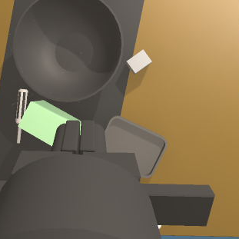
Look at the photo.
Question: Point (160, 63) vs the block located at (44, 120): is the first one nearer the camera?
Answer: Nope

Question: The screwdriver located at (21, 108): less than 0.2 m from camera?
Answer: Nope

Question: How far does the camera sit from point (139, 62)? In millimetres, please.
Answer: 404 mm

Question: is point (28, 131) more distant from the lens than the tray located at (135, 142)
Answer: Nope

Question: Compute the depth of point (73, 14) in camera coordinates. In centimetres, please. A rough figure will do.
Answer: 40 cm

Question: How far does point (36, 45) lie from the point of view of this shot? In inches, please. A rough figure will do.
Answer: 16 in

